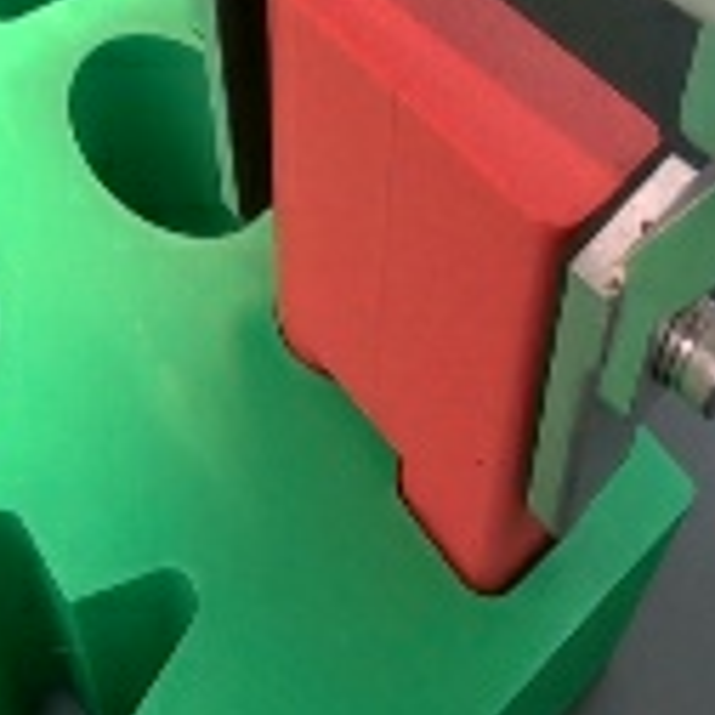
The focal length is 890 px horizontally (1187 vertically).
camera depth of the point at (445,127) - 12.0 cm
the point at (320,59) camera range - 13.5 cm
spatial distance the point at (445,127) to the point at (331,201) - 3.0 cm
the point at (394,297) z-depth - 14.1 cm
